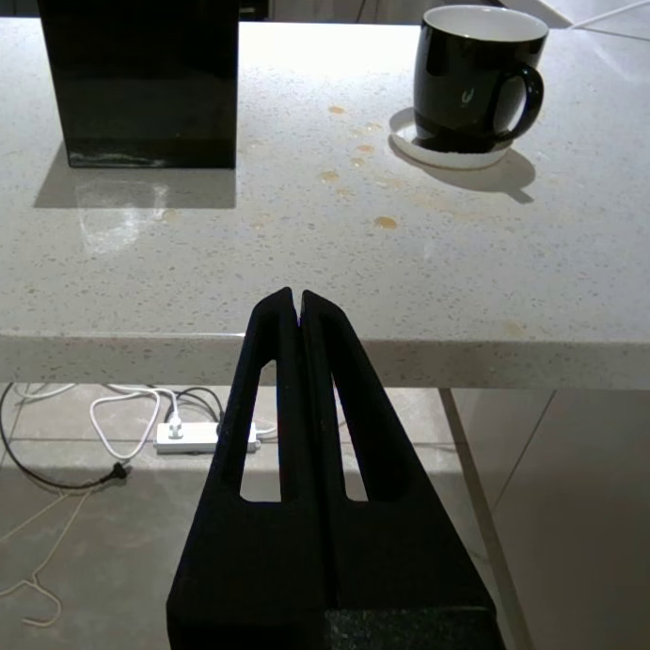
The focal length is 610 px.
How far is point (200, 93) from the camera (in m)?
0.44
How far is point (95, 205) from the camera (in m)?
0.44
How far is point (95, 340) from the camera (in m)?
0.34
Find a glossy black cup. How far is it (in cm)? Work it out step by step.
Pixel: (480, 80)
Endpoints: (415, 75), (543, 84)
Span in pixels = sqrt((543 - 415)^2 + (84 - 75)^2) = 128 px
True span: about 9.4 cm
Distance from the camera = focal length * true span / span in pixels = 610 * 9.4 / 128 = 44.8 cm
